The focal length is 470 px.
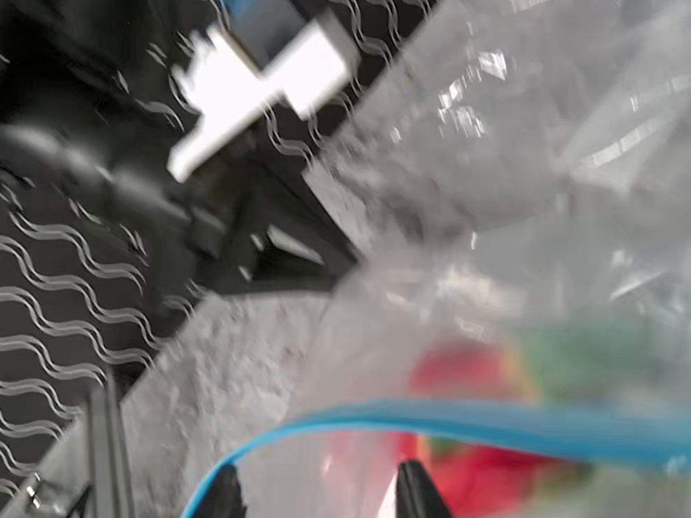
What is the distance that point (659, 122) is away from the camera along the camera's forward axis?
30.5cm

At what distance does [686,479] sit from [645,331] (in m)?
0.065

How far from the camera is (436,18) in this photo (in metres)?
0.545

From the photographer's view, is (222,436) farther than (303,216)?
Yes

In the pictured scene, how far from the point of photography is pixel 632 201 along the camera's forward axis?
0.954ft

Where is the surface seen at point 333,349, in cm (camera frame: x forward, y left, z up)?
(37.9, 1.1, -6.5)

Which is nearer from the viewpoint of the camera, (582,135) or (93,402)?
(582,135)

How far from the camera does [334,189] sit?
496mm

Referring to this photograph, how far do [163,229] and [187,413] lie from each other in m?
0.307

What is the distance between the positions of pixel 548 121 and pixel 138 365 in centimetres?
52.9

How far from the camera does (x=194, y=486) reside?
15.69 inches

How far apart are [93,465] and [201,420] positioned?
0.164 metres

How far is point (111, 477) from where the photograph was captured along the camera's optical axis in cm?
47.4

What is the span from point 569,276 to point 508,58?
8.93 inches

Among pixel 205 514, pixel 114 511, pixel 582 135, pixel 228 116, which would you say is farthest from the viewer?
pixel 114 511

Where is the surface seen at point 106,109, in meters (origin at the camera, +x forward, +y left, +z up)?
(0.227, 0.121, 0.071)

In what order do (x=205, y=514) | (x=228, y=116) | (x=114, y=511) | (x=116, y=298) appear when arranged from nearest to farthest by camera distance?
(x=205, y=514)
(x=228, y=116)
(x=114, y=511)
(x=116, y=298)

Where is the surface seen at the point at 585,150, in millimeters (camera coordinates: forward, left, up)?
(328, -163, 70)

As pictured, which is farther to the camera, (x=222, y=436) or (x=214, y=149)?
(x=222, y=436)

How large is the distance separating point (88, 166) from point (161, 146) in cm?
3.4

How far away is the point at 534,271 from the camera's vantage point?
30.8cm

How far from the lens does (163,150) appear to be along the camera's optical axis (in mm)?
223

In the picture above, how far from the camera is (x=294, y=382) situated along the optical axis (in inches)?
15.16
